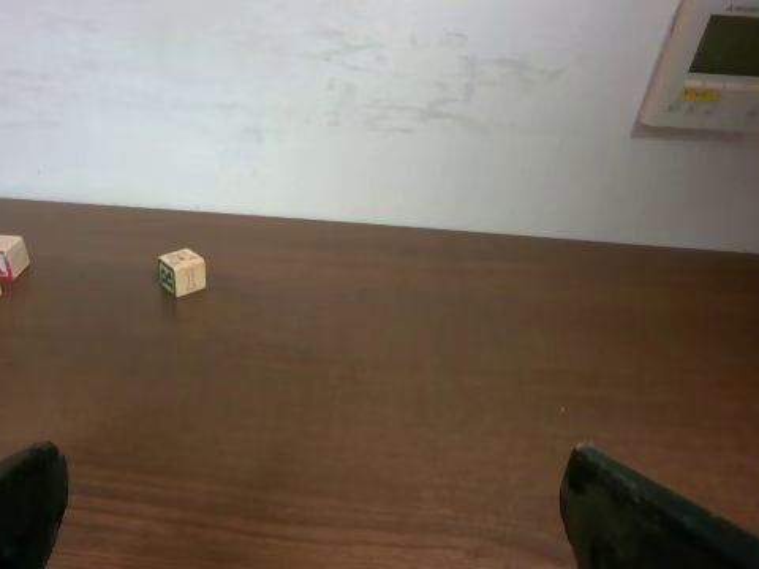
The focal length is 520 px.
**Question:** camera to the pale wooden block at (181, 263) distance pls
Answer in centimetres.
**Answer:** about 45.3 cm

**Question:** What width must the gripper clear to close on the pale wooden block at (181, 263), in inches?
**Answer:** about 1.6 in

